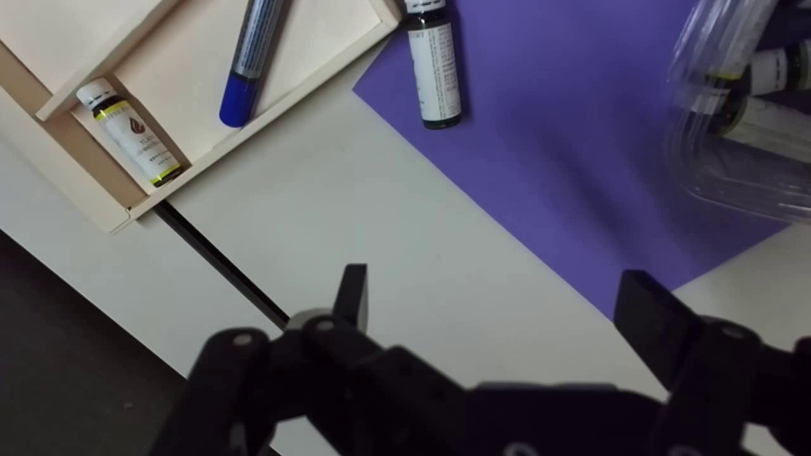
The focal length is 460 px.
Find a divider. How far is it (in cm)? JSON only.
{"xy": [108, 60], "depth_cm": 31.0}
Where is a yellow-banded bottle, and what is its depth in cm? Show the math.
Location: (134, 140)
Edge pixels: (115, 142), (142, 119)
Size in the image = √((142 - 115)² + (142 - 119)²) = 35 px
Real size ≈ 2.4 cm
Distance from the camera = focal length · real size / size in the image = 460 · 2.4 / 35 = 31.5 cm
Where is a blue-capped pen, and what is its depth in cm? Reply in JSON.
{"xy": [251, 61], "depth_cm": 28.9}
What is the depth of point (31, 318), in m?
0.448
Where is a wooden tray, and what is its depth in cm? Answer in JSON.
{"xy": [64, 155], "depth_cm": 33.8}
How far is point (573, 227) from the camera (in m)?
0.322
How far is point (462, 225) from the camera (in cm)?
33.9
